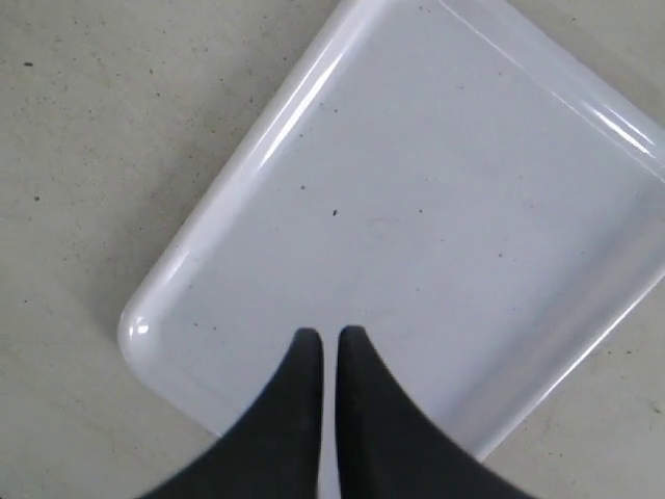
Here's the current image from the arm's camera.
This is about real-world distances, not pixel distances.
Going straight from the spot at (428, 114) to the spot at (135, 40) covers 14.9 cm.
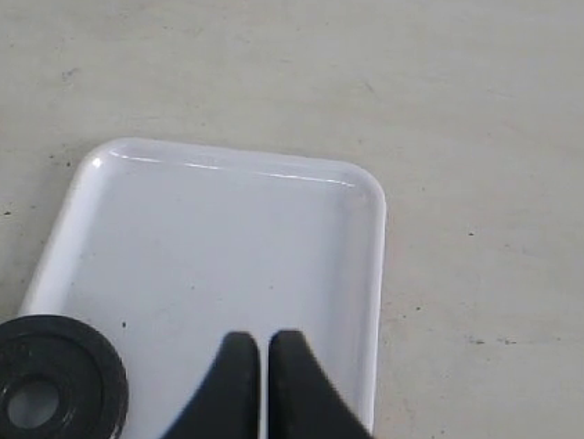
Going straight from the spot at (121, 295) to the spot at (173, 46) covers 20.2 cm.
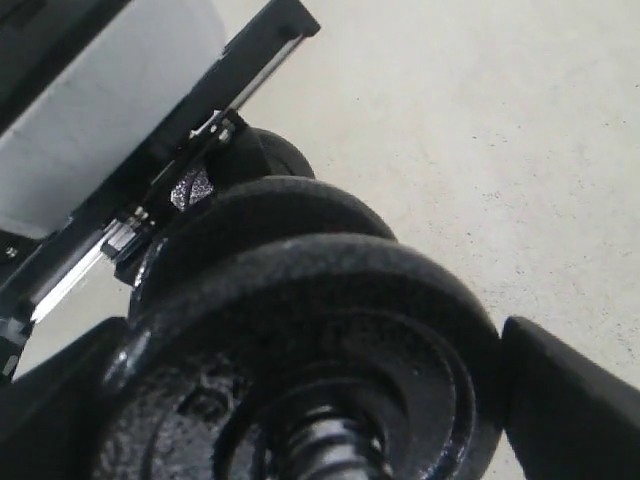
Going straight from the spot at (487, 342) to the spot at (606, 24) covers 33.4 cm.
